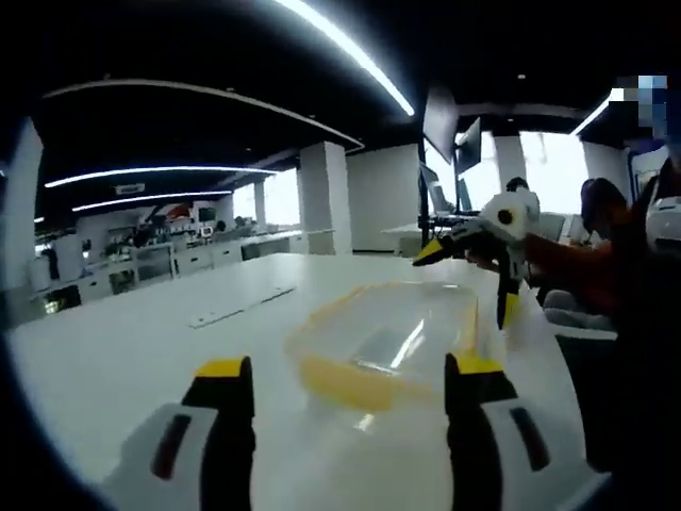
Now find how far the spot at (487, 151) is from the spot at (253, 265). Use cm. No need to be exact. 491 centimetres
what is distance of the spot at (253, 265) to the camera
Use cm. No need to be exact. 73 centimetres
Let me check the distance from the spot at (396, 214) to the spot at (372, 274). Use cm. No need to be exact. 485 centimetres
So how far away from us is the spot at (192, 338) in this picture? Use cm. No need to be exact. 25 centimetres
By what amount is the spot at (372, 274) deeper than the spot at (319, 430)? Use cm. No need to be exact. 52 centimetres
For this image, is the camera closer to the spot at (487, 151) or not, when compared with the spot at (396, 214)? Write 1 for yes and 0 for no. 1
